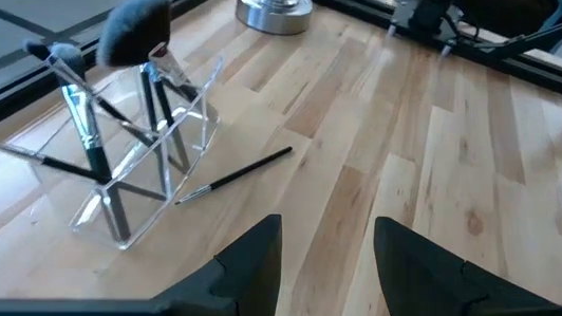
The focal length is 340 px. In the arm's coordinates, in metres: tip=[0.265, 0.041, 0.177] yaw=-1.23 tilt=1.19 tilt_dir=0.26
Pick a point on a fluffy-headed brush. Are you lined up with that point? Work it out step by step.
Fluffy-headed brush: at (137, 30)
Where the gripper would land, going straight down: below the image
Error right in the image ≈ -0.129 m
Error up in the image ≈ 0.185 m
Image right, in the arm's axes = (cos(yaw), sin(yaw)) = (cos(-1.23), sin(-1.23)) = (0.334, -0.942)
Image up, in the arm's axes = (-sin(yaw), cos(yaw)) = (0.942, 0.334)
Move = error right · image right + error up · image up = -0.129 · (0.334, -0.942) + 0.185 · (0.942, 0.334) = (0.131, 0.183) m
Goal = tip + move = (0.265, 0.041) + (0.131, 0.183) = (0.396, 0.224) m
Distance to move = √(0.131² + 0.183²) = 0.225 m
Lined up (within 0.02 m)? 0.225 ≥ 0.02, so no
